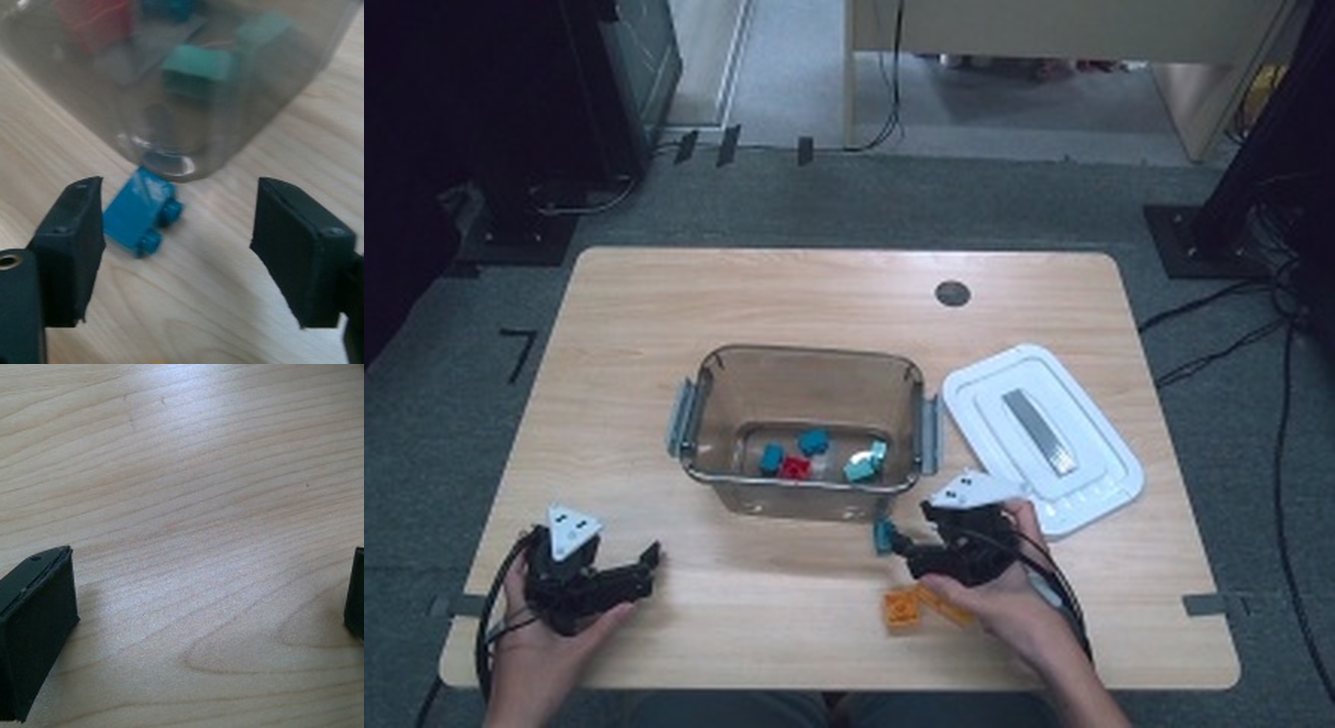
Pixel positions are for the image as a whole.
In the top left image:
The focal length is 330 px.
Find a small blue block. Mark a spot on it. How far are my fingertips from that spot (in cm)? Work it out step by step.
Where the fingertips would meet: at (177, 206), depth ≈ 11.2 cm
Small blue block: at (141, 216), depth ≈ 13.0 cm
Ahead = object depth - fingertip depth = 13.0 - 11.2 = 1.8 cm
Right of the fingertips ≈ -1.3 cm
Down from the fingertips ≈ 0.5 cm
Total distance = sqrt(ahead^2 + right^2 + down^2) = sqrt(1.8^2 + (-1.3)^2 + 0.5^2) = 2.3 cm
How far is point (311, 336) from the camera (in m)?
0.115
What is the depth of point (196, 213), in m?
0.143
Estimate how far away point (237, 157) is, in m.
0.154
